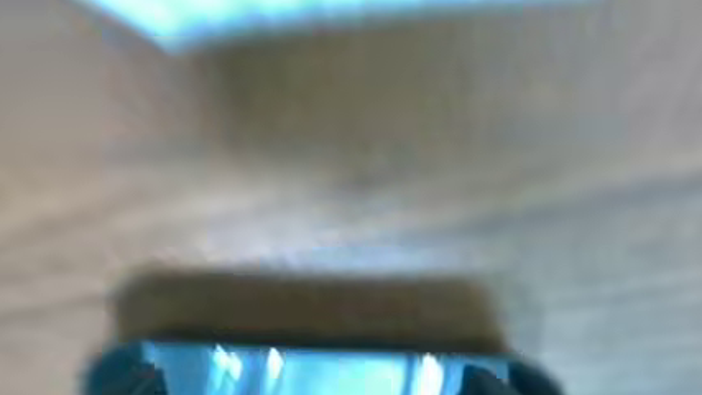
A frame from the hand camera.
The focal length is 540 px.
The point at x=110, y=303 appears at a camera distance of 22 cm.
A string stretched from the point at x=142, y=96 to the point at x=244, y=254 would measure 7 cm.
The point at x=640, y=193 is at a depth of 21 cm.
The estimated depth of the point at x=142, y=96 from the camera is 21 cm.
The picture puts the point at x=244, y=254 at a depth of 21 cm.
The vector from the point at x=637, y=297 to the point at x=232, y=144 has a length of 17 cm.
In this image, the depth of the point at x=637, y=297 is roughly 21 cm.
